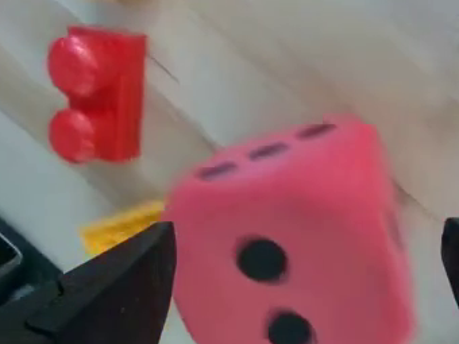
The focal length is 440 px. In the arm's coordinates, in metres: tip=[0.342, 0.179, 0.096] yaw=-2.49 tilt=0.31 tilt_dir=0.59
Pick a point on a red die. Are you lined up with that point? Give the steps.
Red die: pixel (293, 254)
Spot straight below the gripper: (337, 211)
Offset right in the picture: about -0.012 m
Offset up in the picture: about -0.016 m
Picture right, in the arm's axes = (cos(yaw), sin(yaw)) = (cos(-2.49), sin(-2.49)) = (-0.795, -0.606)
Picture up, in the arm's axes = (-sin(yaw), cos(yaw)) = (0.606, -0.795)
Move = offset right * picture right + offset up * picture up = -0.012 * (-0.795, -0.606) + (-0.016) * (0.606, -0.795) = (0.000, 0.020) m
Target = tip + move = (0.342, 0.179) + (0.000, 0.020) = (0.342, 0.199) m
Distance to move = sqrt(0.000^2 + 0.020^2) = 0.02000 m
Lined up (within 0.02 m)? 0.02000 >= 0.02, so no
